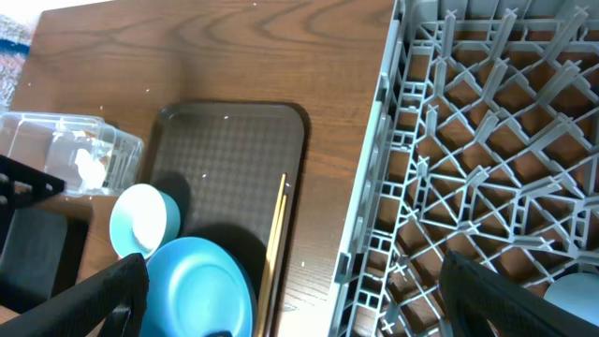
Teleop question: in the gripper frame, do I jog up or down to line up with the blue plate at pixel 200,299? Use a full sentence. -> In gripper coordinates, the vertical direction toward the blue plate at pixel 200,299 is down.
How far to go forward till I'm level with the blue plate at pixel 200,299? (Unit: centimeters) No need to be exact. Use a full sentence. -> The approach depth from the fingertips to the blue plate at pixel 200,299 is about 26 cm.
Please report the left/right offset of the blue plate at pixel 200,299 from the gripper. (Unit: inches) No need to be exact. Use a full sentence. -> The arm's lateral step to align the jaws with the blue plate at pixel 200,299 is 6 in left.
